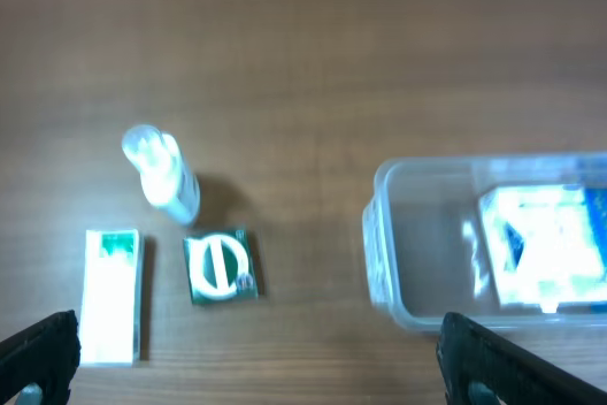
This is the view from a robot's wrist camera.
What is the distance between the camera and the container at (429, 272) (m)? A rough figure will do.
0.37
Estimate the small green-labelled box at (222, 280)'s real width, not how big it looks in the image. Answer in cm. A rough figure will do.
6
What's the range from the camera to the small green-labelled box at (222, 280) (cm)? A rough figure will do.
35
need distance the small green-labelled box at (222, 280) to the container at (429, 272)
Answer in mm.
203
